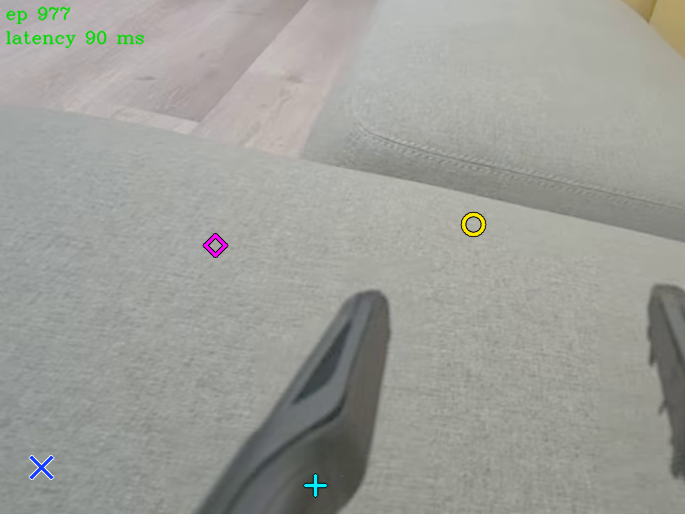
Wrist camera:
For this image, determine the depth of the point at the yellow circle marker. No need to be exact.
40cm
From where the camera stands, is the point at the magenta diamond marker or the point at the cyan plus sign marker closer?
the point at the cyan plus sign marker
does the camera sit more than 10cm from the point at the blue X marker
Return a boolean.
true
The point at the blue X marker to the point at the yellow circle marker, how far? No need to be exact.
25cm
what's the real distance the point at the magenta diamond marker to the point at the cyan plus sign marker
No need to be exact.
26cm
